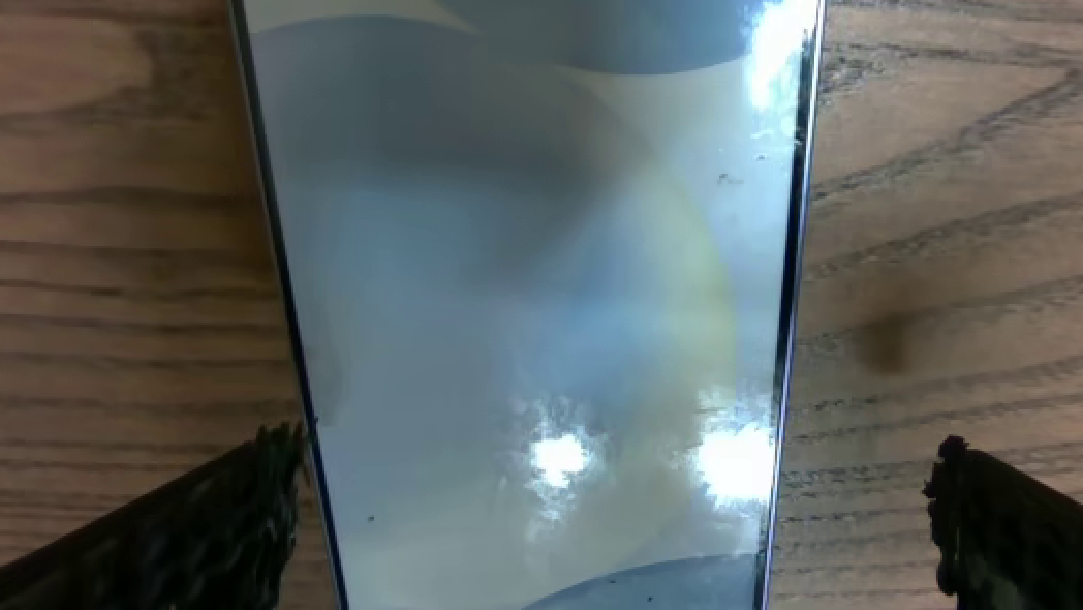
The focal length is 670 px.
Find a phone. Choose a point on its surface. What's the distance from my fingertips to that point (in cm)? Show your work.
Where the fingertips would meet: pixel (615, 477), depth ≈ 9.5 cm
Phone: pixel (530, 42), depth ≈ 8.5 cm
Forward = object depth − fingertip depth = 8.5 − 9.5 = -1.0 cm
Right of the fingertips ≈ -1.1 cm
Down from the fingertips ≈ -5.9 cm
Distance = √(forward² + right² + down²) = √((-1.0)² + (-1.1)² + (-5.9)²) = 6.1 cm
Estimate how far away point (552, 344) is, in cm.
10.0
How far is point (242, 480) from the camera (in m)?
0.083
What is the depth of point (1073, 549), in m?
0.069
